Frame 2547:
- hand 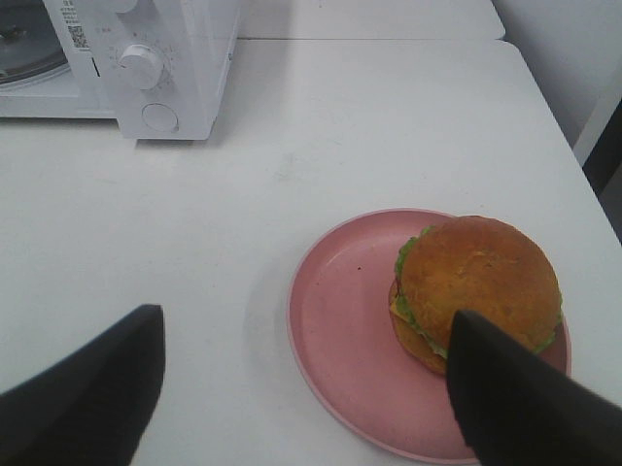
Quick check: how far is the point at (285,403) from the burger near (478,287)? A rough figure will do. 158 mm.
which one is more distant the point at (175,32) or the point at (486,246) The point at (175,32).
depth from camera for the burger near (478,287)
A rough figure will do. 296 mm.
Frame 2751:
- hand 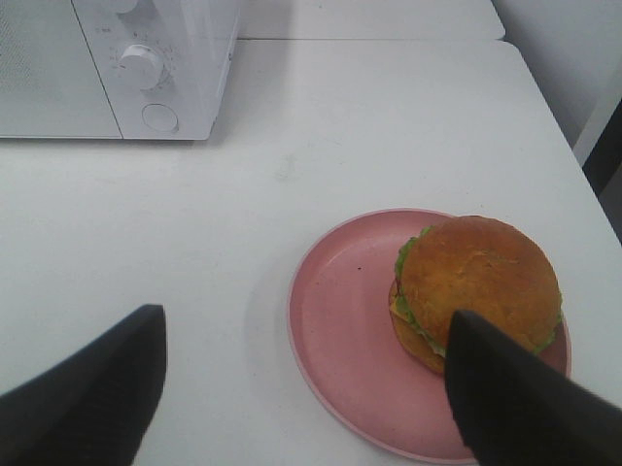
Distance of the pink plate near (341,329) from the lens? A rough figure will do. 379 mm.
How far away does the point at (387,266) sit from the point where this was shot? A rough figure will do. 419 mm.
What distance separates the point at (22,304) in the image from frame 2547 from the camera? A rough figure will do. 405 mm.
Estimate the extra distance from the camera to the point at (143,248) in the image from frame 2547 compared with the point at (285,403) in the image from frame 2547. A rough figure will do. 96 mm.
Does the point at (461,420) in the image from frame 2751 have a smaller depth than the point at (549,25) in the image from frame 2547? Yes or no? Yes.
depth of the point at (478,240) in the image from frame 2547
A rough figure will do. 312 mm.
